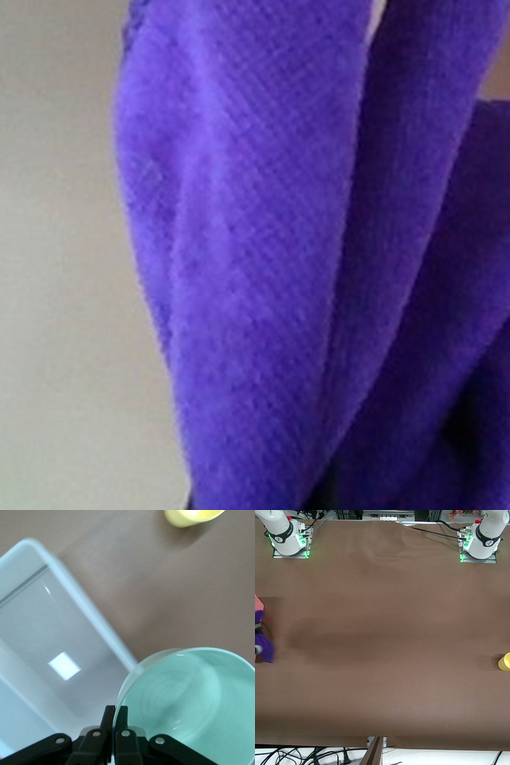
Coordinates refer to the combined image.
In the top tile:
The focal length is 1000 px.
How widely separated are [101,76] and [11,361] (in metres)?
0.169

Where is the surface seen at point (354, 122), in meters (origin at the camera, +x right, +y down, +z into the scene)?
(0.012, -0.016, 0.120)

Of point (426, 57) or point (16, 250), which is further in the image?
point (16, 250)

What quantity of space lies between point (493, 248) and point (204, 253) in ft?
0.205

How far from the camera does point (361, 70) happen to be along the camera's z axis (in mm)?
120

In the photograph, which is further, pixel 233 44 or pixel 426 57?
pixel 426 57

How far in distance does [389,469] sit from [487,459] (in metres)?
0.018

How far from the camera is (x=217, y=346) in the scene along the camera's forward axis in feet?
0.392

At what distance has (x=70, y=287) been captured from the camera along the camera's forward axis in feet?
1.520

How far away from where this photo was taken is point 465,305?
0.165 m

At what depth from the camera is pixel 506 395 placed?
17.0cm

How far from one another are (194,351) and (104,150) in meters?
0.303

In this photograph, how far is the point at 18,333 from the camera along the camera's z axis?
0.487 m

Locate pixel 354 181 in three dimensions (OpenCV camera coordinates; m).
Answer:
(0.014, -0.011, 0.141)

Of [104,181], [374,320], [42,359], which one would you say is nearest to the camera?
[374,320]

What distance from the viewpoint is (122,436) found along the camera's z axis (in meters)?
0.518

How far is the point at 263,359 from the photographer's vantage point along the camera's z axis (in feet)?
0.386
